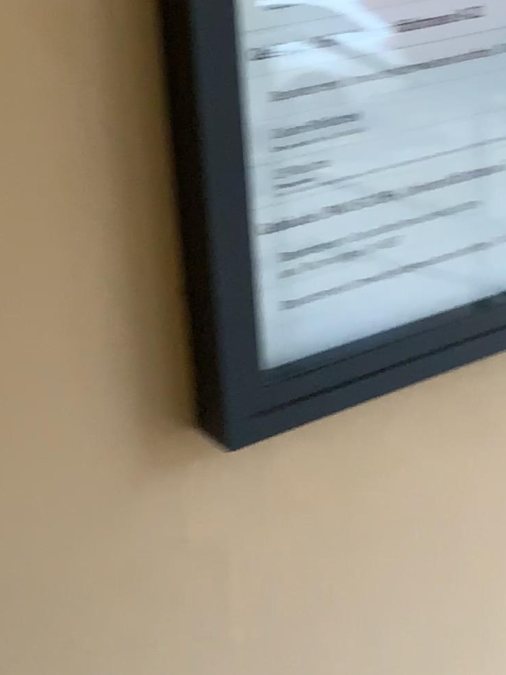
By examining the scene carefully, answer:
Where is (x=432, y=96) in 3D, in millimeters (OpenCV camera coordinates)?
(182, -244, 1117)

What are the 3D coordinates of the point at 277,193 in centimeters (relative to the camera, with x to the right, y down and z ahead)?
(2, -14, 105)

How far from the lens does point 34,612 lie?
3.51ft

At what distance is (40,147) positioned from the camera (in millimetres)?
922

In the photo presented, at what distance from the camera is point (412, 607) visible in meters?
1.40

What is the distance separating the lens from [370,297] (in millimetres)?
1155

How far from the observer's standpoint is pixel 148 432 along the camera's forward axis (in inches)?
42.5

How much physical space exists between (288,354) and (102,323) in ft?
0.67

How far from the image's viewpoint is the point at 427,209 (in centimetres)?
115

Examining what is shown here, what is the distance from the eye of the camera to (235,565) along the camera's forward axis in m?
1.20

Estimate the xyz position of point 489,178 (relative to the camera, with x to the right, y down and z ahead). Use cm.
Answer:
(25, -17, 118)

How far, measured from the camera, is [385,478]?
1289 millimetres

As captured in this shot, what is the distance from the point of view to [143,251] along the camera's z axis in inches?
39.7
